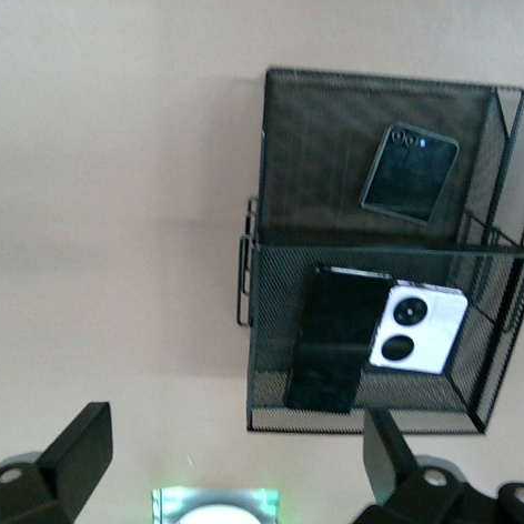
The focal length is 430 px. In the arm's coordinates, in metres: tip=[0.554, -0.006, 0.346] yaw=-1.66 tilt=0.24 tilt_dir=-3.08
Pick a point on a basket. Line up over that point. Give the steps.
Basket: at (259, 250)
Where the gripper would land: (245, 205)
Gap right in the image ≈ 0.012 m
Gap up in the image ≈ -0.002 m
Image right, in the arm's axes = (cos(yaw), sin(yaw)) = (cos(-1.66), sin(-1.66)) = (-0.089, -0.996)
Image up, in the arm's axes = (-sin(yaw), cos(yaw)) = (0.996, -0.089)
Move = gap right × image right + gap up × image up = 0.012 × (-0.089, -0.996) + (-0.002) × (0.996, -0.089) = (-0.003, -0.012) m
Goal = tip + move = (0.554, -0.006) + (-0.003, -0.012) = (0.551, -0.018) m
Length of the move = √((-0.003)² + (-0.012)²) = 0.012 m
Lined up before moving (within 0.02 m)? 0.012 < 0.02, so yes
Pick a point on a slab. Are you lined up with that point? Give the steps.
Slab: at (329, 339)
Where the gripper would land: (245, 205)
Gap right in the image ≈ 0.075 m
Gap up in the image ≈ -0.097 m
Image right, in the arm's axes = (cos(yaw), sin(yaw)) = (cos(-1.66), sin(-1.66)) = (-0.089, -0.996)
Image up, in the arm's axes = (-sin(yaw), cos(yaw)) = (0.996, -0.089)
Move = gap right × image right + gap up × image up = 0.075 × (-0.089, -0.996) + (-0.097) × (0.996, -0.089) = (-0.103, -0.066) m
Goal = tip + move = (0.554, -0.006) + (-0.103, -0.066) = (0.451, -0.072) m
Length of the move = √((-0.103)² + (-0.066)²) = 0.122 m
Lined up (within 0.02 m)? 0.122 ≥ 0.02, so no
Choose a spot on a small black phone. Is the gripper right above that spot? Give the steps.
Small black phone: at (411, 172)
Where the gripper would land: (245, 205)
Gap right in the image ≈ 0.166 m
Gap up in the image ≈ 0.044 m
Image right, in the arm's axes = (cos(yaw), sin(yaw)) = (cos(-1.66), sin(-1.66)) = (-0.089, -0.996)
Image up, in the arm's axes = (-sin(yaw), cos(yaw)) = (0.996, -0.089)
Move = gap right × image right + gap up × image up = 0.166 × (-0.089, -0.996) + 0.044 × (0.996, -0.089) = (0.029, -0.169) m
Goal = tip + move = (0.554, -0.006) + (0.029, -0.169) = (0.583, -0.175) m
Length of the move = √(0.029² + (-0.169)²) = 0.171 m
Lined up (within 0.02 m)? 0.171 ≥ 0.02, so no
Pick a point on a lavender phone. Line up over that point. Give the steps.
Lavender phone: at (417, 328)
Where the gripper would land: (245, 205)
Gap right in the image ≈ 0.158 m
Gap up in the image ≈ -0.088 m
Image right, in the arm's axes = (cos(yaw), sin(yaw)) = (cos(-1.66), sin(-1.66)) = (-0.089, -0.996)
Image up, in the arm's axes = (-sin(yaw), cos(yaw)) = (0.996, -0.089)
Move = gap right × image right + gap up × image up = 0.158 × (-0.089, -0.996) + (-0.088) × (0.996, -0.089) = (-0.102, -0.150) m
Goal = tip + move = (0.554, -0.006) + (-0.102, -0.150) = (0.452, -0.156) m
Length of the move = √((-0.102)² + (-0.150)²) = 0.181 m
Lined up before moving (within 0.02 m)? 0.181 ≥ 0.02, so no
